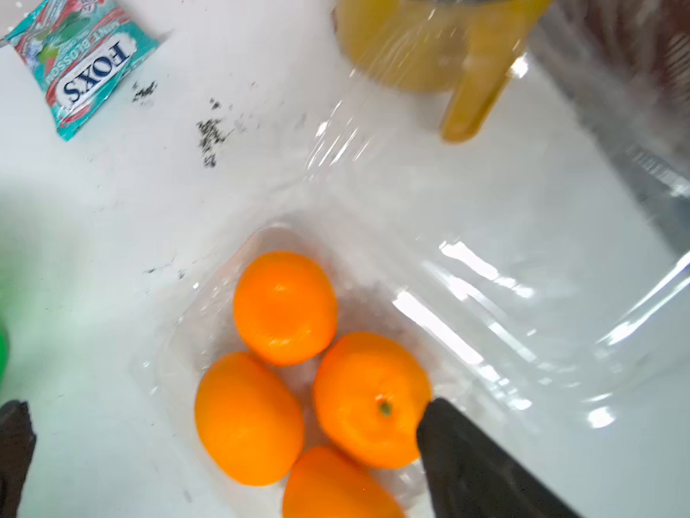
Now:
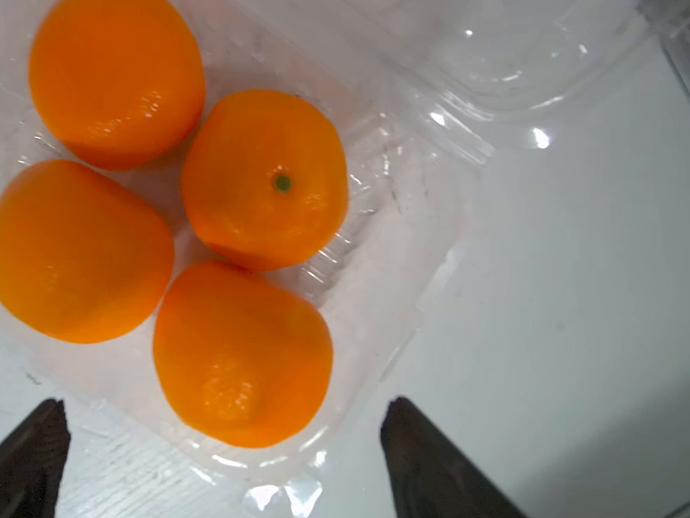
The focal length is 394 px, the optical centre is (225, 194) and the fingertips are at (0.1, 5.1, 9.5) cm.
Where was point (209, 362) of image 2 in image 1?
out of view
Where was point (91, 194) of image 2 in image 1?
[262, 384]
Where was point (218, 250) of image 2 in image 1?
[336, 443]
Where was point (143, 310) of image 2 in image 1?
[282, 471]
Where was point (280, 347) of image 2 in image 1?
out of view
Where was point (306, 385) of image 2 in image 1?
out of view
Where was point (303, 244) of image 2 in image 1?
[395, 456]
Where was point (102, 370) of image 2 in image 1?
[253, 507]
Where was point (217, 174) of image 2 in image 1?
[340, 389]
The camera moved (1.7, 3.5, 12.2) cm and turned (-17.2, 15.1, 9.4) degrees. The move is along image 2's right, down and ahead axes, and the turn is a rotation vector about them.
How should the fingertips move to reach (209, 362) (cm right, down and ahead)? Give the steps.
Match in image 1: out of view, so can't triangulate
Depth by eye ≈ 14.0 cm
Right of the camera ≈ -0.5 cm
Down from the camera ≈ 5.6 cm
Offset = (right, down, depth) - fingertips = (-0.5, 5.6, 14.0) - (0.1, 5.1, 9.5) = (-0.6, 0.5, 4.5) cm
Between the fingers? no
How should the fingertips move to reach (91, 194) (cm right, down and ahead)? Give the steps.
Match in image 1: (262, 384)
Lens distortion: small
Without the rotation = (262, 384) rotated by (17.2, -15.1, -9.4) degrees = (177, 254)
Disparity in x = 177 - 91 = 86 px
Pixels from centre = 177 - 225 = -48 px
Depth = (focal length · move right - pixels from centre · move ahead) / disparity = (394 · 1.7 - (-48) · 12.2) / 86 = (669.8 - (-585.6)) / 86 = 1255.4 / 86 = 14.6 cm
Right of the camera = (x - centre x) · depth / focal length = (91 - 225) · 14.6 / 394 = -5.0 cm
Down from the camera = (y - centre y) · depth / focal length = (194 - 194) · 14.6 / 394 = 0.0 cm
Offset = (right, down, depth) - fingertips = (-5.0, 0.0, 14.6) - (0.1, 5.1, 9.5) = (-5.1, -5.1, 5.1) cm
Between the fingers? no
